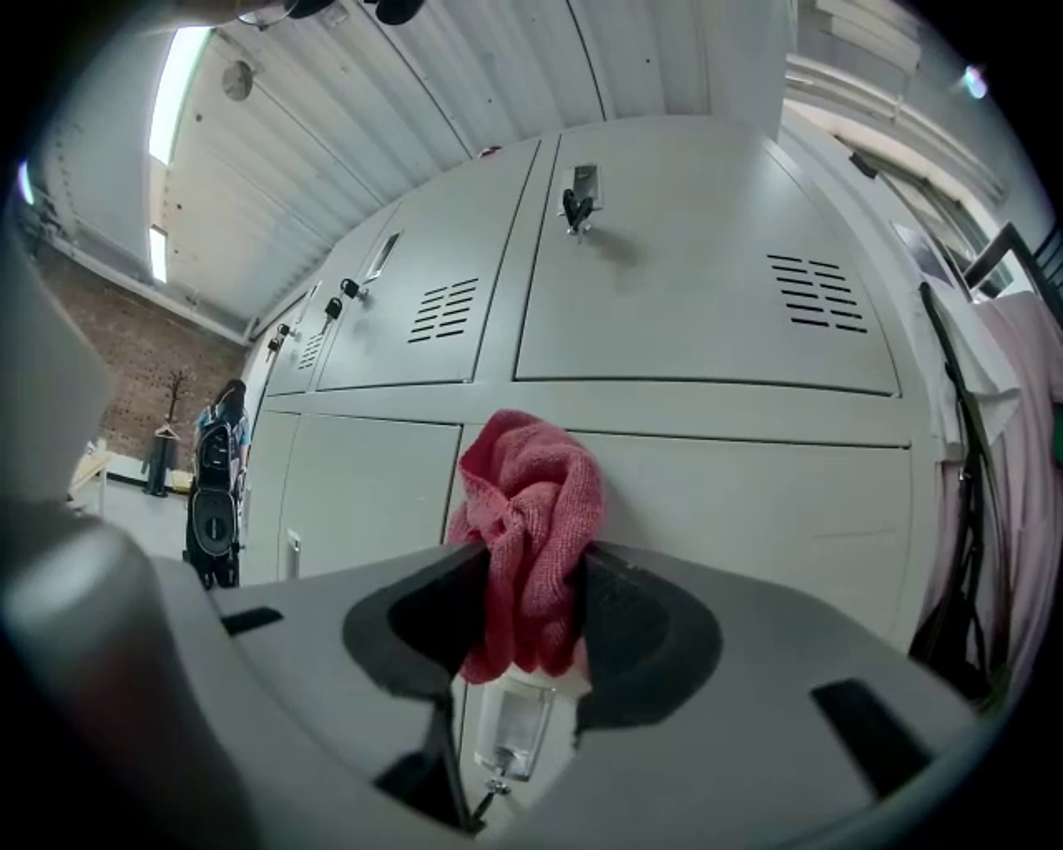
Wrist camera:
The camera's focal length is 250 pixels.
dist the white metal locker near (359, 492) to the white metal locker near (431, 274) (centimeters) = 22.4
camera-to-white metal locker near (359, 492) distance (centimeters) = 18.5
